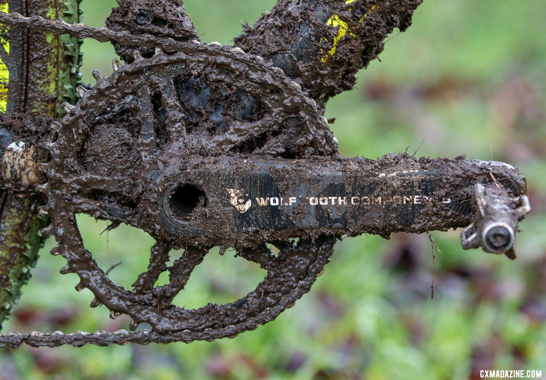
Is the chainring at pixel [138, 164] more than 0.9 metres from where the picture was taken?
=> No.
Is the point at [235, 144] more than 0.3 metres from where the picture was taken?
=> Yes.
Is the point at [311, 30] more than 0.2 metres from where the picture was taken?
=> Yes.
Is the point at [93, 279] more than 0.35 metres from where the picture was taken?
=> Yes.
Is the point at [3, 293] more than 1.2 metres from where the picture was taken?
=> No.
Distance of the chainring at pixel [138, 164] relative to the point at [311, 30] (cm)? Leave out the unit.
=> 12.1
